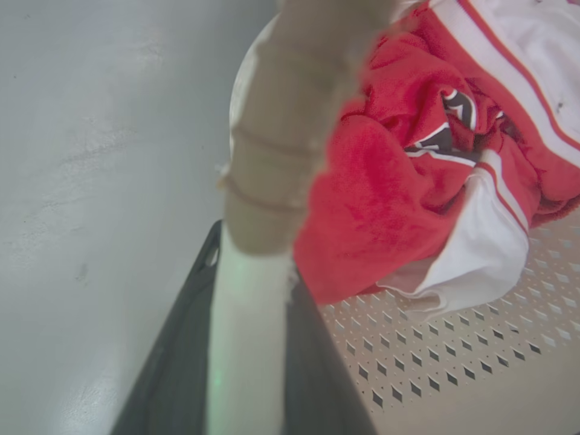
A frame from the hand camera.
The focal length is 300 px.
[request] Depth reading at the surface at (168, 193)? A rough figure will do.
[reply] 23 cm
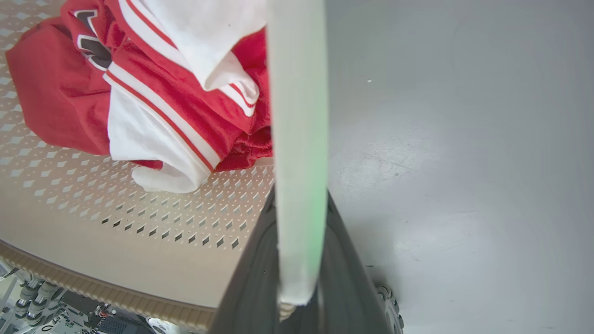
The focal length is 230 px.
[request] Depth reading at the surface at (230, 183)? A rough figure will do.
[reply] 23 cm
